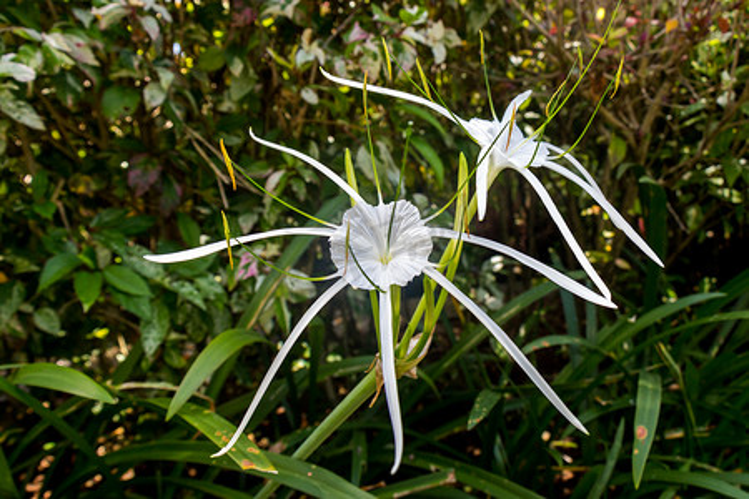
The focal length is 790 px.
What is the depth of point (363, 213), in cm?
37.7
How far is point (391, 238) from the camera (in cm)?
38.1
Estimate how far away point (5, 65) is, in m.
0.552
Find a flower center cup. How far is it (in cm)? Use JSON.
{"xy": [380, 245], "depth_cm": 38.1}
